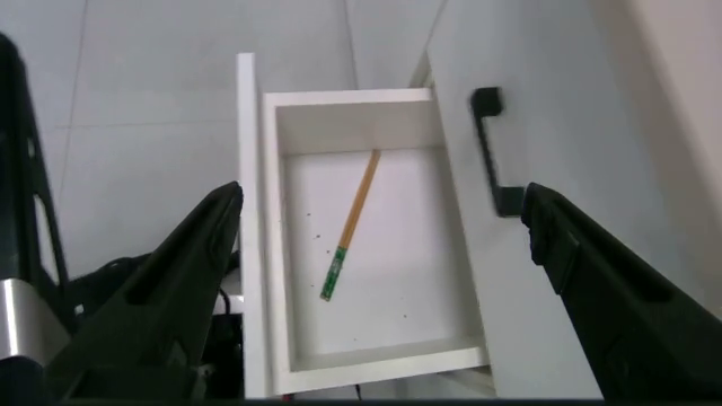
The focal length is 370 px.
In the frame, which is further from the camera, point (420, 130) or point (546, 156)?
point (420, 130)

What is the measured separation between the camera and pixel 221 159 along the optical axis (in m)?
0.877

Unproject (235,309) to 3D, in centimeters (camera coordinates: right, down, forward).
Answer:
(-21.3, 18.4, 64.4)

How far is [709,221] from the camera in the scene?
14.2 cm

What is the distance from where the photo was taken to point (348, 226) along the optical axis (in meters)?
0.516

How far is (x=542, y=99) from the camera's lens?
23.7 centimetres

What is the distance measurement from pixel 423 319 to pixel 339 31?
2.691ft

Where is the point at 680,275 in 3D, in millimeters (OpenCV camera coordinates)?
(138, 30, 155)

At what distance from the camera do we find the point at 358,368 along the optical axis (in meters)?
0.347

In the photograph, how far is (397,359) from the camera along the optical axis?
1.155 ft

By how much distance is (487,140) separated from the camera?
30.0cm

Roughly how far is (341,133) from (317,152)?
0.208ft

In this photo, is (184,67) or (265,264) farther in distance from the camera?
(184,67)

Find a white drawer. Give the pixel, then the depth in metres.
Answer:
(363,337), 0.477 metres

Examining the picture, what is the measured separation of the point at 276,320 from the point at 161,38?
37.45 inches

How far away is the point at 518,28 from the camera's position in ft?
0.842

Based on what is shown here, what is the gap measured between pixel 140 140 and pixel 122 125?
6.5 cm
